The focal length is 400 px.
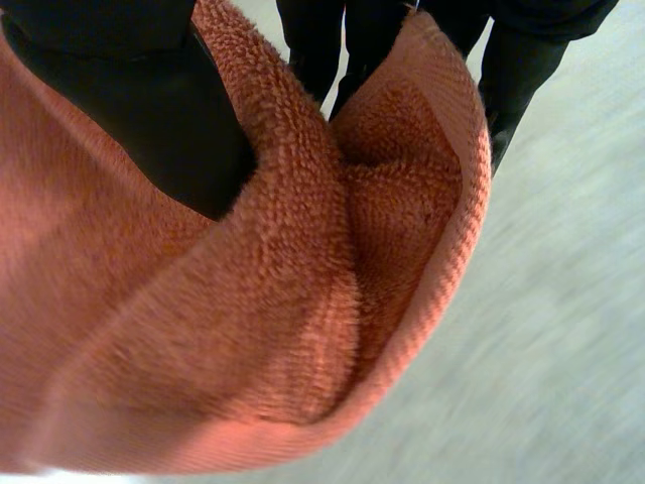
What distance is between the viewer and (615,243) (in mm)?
540

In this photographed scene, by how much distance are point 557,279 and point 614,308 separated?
0.255 ft

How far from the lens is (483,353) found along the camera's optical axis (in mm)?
537

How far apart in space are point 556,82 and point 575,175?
14.5 centimetres

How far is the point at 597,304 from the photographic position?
0.529m

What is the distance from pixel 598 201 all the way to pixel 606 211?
0.057ft

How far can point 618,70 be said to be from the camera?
1.890 ft

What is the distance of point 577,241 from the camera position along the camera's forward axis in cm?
54.5

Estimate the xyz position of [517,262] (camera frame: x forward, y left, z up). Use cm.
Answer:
(55.1, -27.7, -3.3)

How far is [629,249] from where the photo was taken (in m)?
0.536

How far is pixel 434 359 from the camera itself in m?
0.544

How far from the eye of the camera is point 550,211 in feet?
1.825

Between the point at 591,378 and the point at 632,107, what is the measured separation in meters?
0.388

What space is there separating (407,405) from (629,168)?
0.454 m

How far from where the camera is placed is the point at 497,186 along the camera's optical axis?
570 mm

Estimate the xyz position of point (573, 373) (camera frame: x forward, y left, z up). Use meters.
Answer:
(0.519, -0.336, -0.178)

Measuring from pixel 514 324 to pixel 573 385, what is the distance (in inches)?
4.13

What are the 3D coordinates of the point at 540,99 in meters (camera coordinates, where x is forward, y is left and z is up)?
(0.582, -0.328, 0.206)
